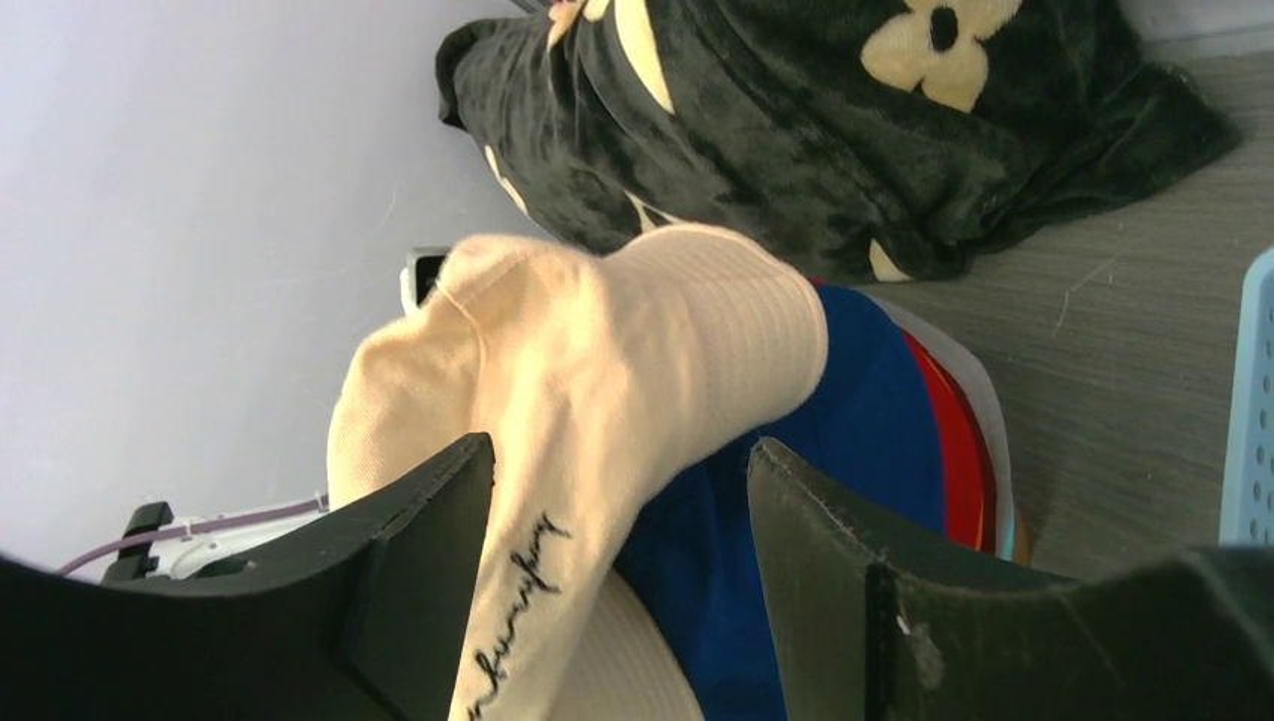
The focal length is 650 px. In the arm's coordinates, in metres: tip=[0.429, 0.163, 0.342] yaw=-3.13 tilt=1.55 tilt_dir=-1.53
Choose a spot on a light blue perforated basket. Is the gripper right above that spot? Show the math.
Light blue perforated basket: at (1249, 449)
Spot straight below the gripper: (1121, 667)
Error right in the image ≈ 0.093 m
Error up in the image ≈ 0.050 m
Image right, in the arm's axes = (cos(yaw), sin(yaw)) = (cos(-3.13), sin(-3.13)) = (-1.000, -0.012)
Image up, in the arm's axes = (-sin(yaw), cos(yaw)) = (0.012, -1.000)
Move = error right · image right + error up · image up = 0.093 · (-1.000, -0.012) + 0.050 · (0.012, -1.000) = (-0.092, -0.051) m
Target = tip + move = (0.429, 0.163) + (-0.092, -0.051) = (0.337, 0.112) m
Length of the move = √((-0.092)² + (-0.051)²) = 0.105 m
Lined up (within 0.02 m)? 0.105 ≥ 0.02, so no
